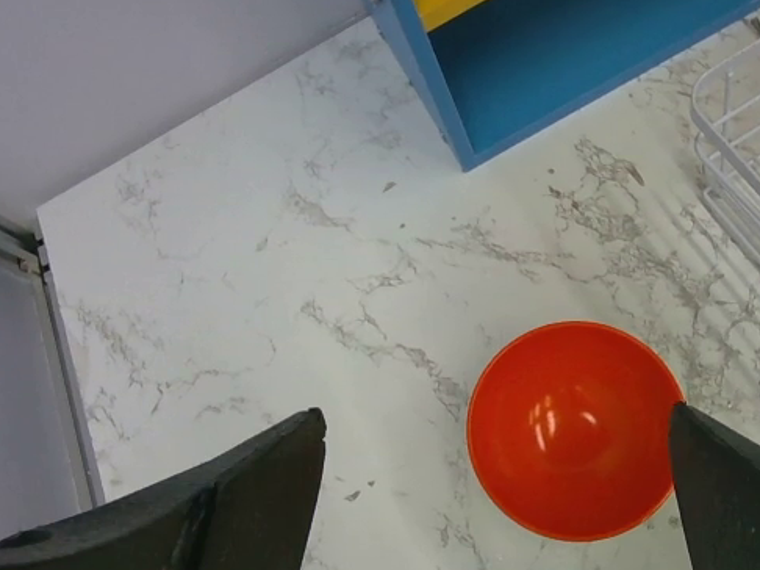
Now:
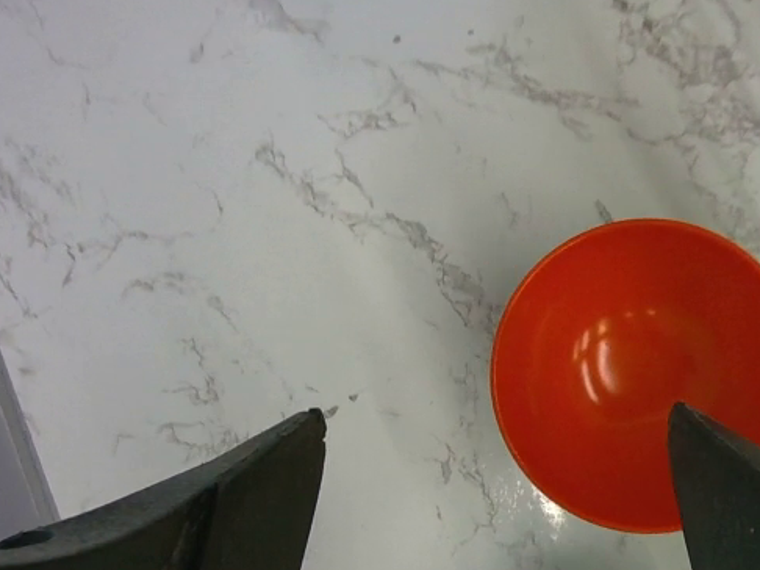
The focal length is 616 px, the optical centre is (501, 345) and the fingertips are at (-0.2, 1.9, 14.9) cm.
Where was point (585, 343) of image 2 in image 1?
[537, 412]
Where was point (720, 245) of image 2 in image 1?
[619, 336]
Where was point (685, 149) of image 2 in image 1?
[608, 284]
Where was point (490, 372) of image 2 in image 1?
[467, 437]
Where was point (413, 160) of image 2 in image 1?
[415, 305]
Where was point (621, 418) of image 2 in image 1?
[568, 465]
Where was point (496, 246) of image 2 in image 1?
[476, 361]
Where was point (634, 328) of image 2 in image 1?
[569, 399]
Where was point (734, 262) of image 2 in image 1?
[630, 347]
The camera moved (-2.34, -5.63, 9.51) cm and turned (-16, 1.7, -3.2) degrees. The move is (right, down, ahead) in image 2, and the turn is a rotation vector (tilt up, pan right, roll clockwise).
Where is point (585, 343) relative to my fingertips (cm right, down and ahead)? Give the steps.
In image 1: (537, 412)
Lens distortion: small
With the camera's turn undone = (537, 412) rotated by (16, -1.7, 3.2) degrees = (520, 240)
Disparity in y = 240 - 343 = -103 px
Pixels from centre = 240 - 345 = -105 px
Depth = (focal length * move down - pixels from centre * move ahead) / disparity = (616 * (-5.63) - (-105) * 9.51) / (-103) = (-3468.08 - (-998.55)) / (-103) = -2469.53 / (-103) = 24.0 cm
Right of the camera = (x - centre x) * depth / focal length = (585 - 501) * 24.0 / 616 = 3.3 cm
Down from the camera = (y - centre y) * depth / focal length = (343 - 345) * 24.0 / 616 = -0.1 cm
Offset = (right, down, depth) - fingertips = (3.3, -0.1, 24.0) - (-0.2, 1.9, 14.9) = (3.5, -2.0, 9.1) cm
If I closed now, would that point be between the fingertips? no
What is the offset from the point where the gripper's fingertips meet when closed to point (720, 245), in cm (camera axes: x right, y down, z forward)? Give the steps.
In image 1: (619, 336)
Lens distortion: small
With the camera's turn undone = (619, 336) rotated by (16, -1.7, 3.2) degrees = (610, 166)
Disparity in x = 610 - 720 = -110 px
Pixels from centre = 610 - 501 = 109 px
Depth = (focal length * move right - pixels from centre * move ahead) / disparity = (616 * (-2.34) - 109 * 9.51) / (-110) = (-1441.44 - 1036.59) / (-110) = -2478.03 / (-110) = 22.5 cm
Right of the camera = (x - centre x) * depth / focal length = (720 - 501) * 22.5 / 616 = 8.0 cm
Down from the camera = (y - centre y) * depth / focal length = (245 - 345) * 22.5 / 616 = -3.7 cm
Offset = (right, down, depth) - fingertips = (8.0, -3.7, 22.5) - (-0.2, 1.9, 14.9) = (8.2, -5.6, 7.6) cm
If I closed now, would that point be between the fingertips? no
